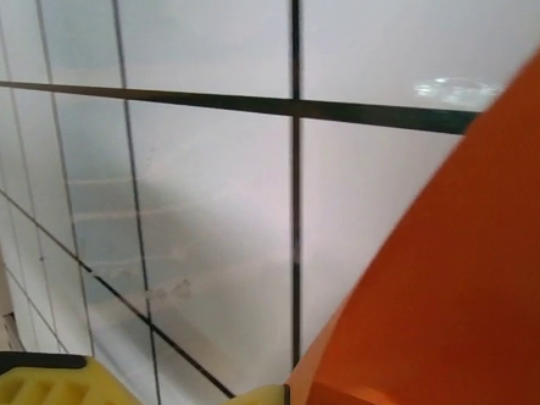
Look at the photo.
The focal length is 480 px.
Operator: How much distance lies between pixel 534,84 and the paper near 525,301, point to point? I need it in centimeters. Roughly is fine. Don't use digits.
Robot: three centimetres
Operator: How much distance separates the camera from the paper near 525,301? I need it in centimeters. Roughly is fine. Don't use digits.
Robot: seven centimetres
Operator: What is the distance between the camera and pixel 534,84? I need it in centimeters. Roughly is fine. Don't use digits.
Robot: seven centimetres
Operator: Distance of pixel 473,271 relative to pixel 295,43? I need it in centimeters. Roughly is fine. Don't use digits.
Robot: six centimetres
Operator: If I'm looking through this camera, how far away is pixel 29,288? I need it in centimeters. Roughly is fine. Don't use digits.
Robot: forty-five centimetres
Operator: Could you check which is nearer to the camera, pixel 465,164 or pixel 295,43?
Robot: pixel 465,164
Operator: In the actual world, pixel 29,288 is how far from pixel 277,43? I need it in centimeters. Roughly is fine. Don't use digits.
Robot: forty-two centimetres
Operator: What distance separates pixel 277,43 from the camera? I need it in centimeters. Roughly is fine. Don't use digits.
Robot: eleven centimetres
